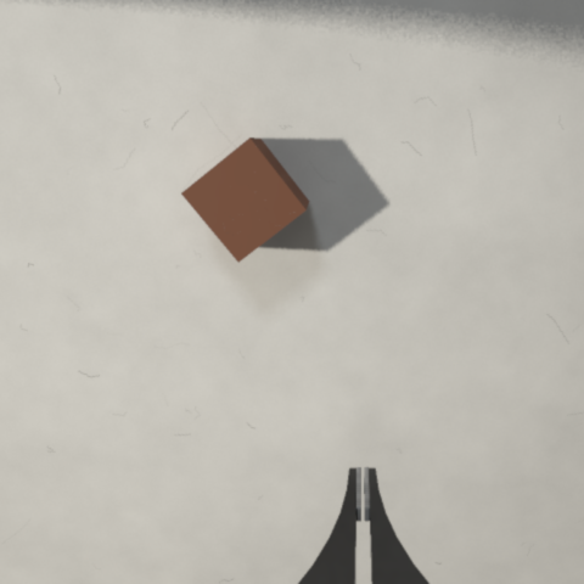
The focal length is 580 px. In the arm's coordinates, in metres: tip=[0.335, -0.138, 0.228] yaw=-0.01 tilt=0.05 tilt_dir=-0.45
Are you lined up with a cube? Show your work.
Cube: pixel (246, 198)
Spot straight below the gripper: (349, 326)
Error right in the picture ~ -0.044 m
Error up in the picture ~ 0.072 m
Picture right, in the arm's axes = (cos(yaw), sin(yaw)) = (cos(-0.01), sin(-0.01)) = (1.000, -0.010)
Picture up, in the arm's axes = (-sin(yaw), cos(yaw)) = (0.010, 1.000)
Move = error right * picture right + error up * picture up = -0.044 * (1.000, -0.010) + 0.072 * (0.010, 1.000) = (-0.043, 0.072) m
Goal = tip + move = (0.335, -0.138) + (-0.043, 0.072) = (0.292, -0.066) m
Length of the move = sqrt((-0.043)**2 + 0.072**2) = 0.084 m
Lined up (within 0.02 m)? 0.084 >= 0.02, so no
